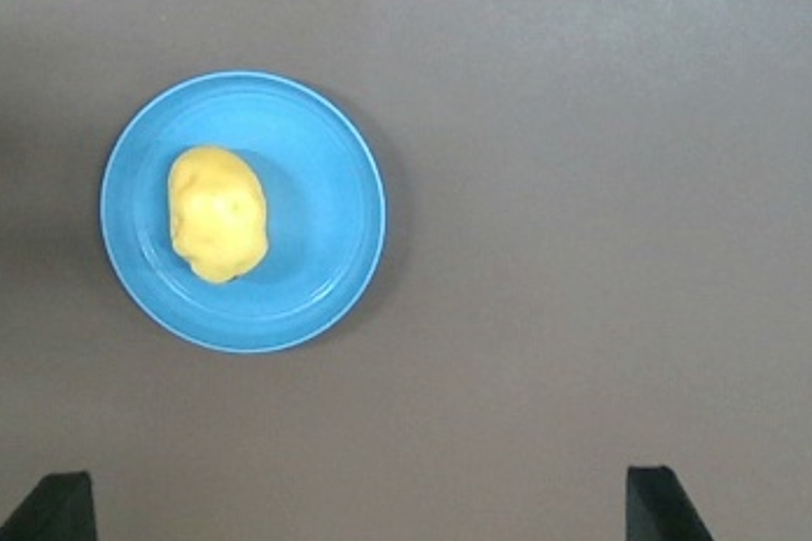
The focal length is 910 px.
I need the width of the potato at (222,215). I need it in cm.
I'd estimate 6.4 cm.

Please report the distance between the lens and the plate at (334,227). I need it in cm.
Looks like 63.1 cm.

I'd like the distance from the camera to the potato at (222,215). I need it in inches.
It's roughly 23.1 in from the lens.

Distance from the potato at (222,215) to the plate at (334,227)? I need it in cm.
About 8.2 cm, straight-line.

